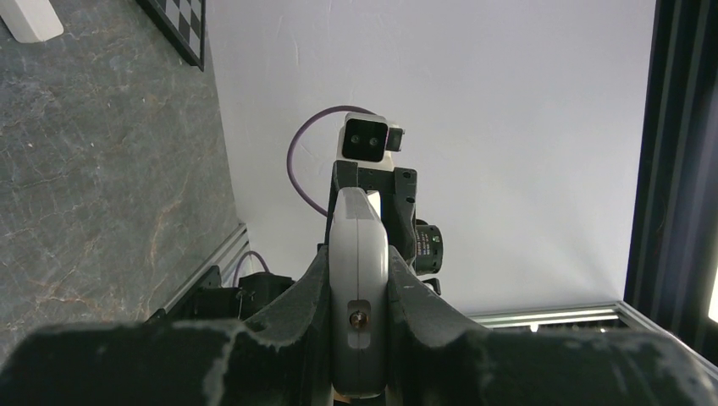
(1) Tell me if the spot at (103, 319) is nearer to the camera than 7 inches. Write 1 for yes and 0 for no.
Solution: 0
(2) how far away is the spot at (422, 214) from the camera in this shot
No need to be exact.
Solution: The depth is 34 inches.
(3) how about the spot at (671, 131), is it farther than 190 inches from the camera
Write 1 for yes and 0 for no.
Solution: 0
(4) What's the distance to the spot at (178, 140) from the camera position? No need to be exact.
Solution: Looks like 22 inches.
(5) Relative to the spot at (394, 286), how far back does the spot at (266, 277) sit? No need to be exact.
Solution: Roughly 18 inches farther from the camera.
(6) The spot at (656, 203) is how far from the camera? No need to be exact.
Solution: The depth is 84 inches.
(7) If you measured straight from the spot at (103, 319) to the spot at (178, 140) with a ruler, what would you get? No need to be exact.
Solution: ~11 inches
